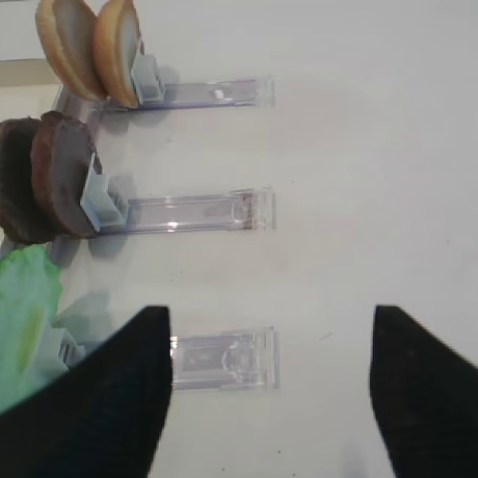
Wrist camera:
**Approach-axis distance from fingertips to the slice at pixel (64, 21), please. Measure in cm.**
Roughly 30.8 cm

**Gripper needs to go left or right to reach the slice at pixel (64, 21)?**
Left

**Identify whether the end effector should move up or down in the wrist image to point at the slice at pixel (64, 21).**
Up

